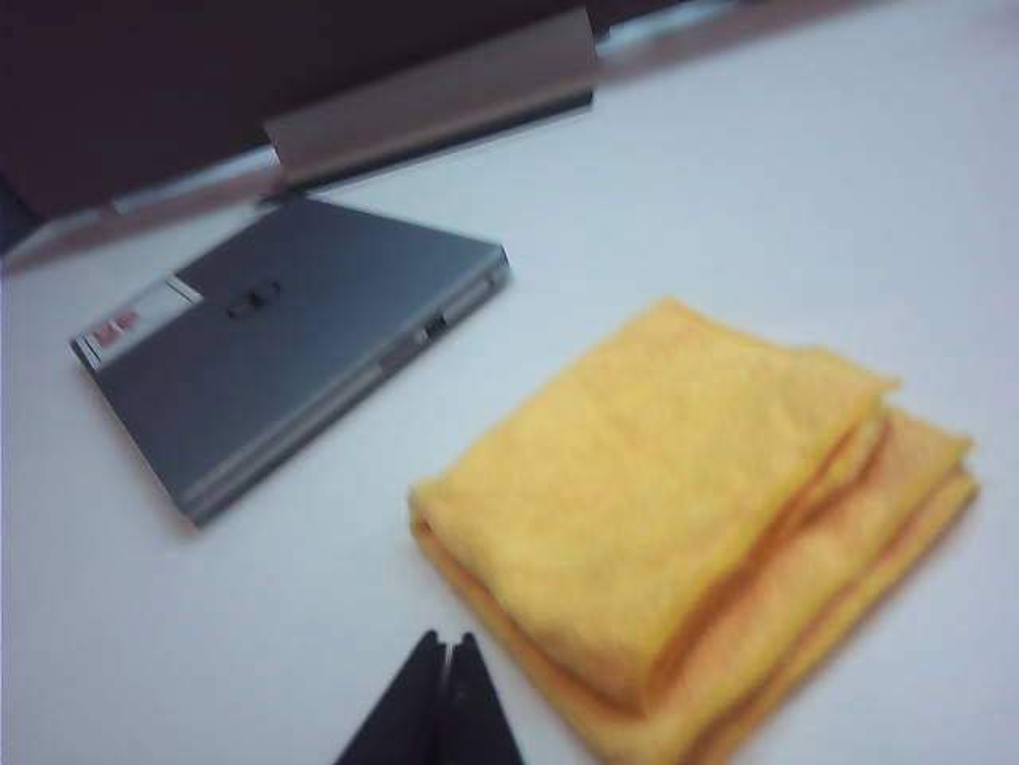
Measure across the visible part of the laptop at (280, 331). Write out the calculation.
Actual size: about 22.6 cm
Opposite edges: (130, 436), (430, 228)
Size in pixels = sqrt((430 - 130)^2 + (436 - 228)^2) = 365 px
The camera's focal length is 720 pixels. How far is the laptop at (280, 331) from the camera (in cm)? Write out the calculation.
Depth = focal length * actual size / size in pixels = 720 * 22.6 / 365 = 44.6 cm
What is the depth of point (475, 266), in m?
0.43
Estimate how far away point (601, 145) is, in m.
0.55
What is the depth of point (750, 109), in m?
0.50
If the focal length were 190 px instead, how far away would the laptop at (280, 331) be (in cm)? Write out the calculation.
Depth = focal length * actual size / size in pixels = 190 * 22.6 / 365 = 11.8 cm
